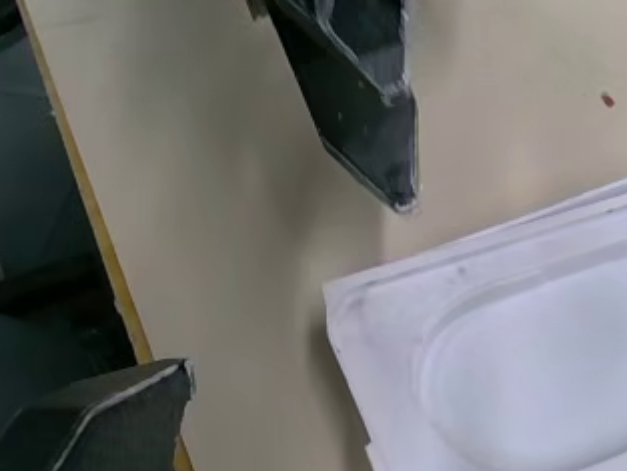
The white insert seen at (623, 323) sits 0.239 m from the camera.
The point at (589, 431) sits 0.221 m from the camera.
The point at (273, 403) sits 0.246 m from the camera.
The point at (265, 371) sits 0.253 m from the camera.
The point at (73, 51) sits 0.358 m from the camera.
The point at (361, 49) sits 0.151 m from the camera.
